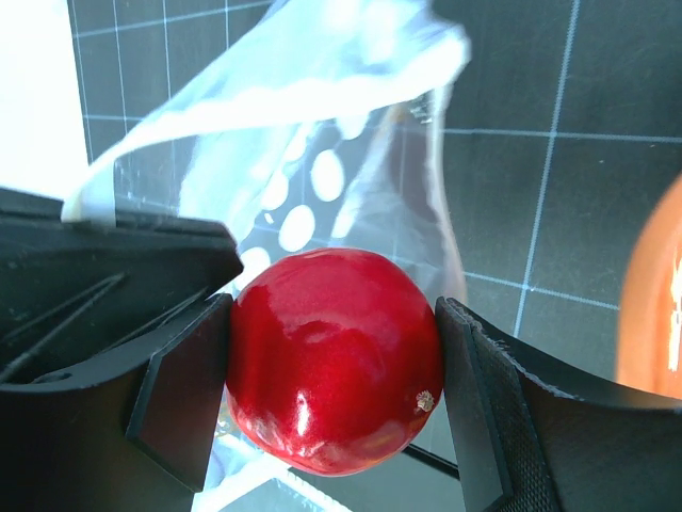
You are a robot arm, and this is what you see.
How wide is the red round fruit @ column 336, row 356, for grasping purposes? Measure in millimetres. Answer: around 65 mm
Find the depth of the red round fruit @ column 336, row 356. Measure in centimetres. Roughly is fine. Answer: around 11 cm
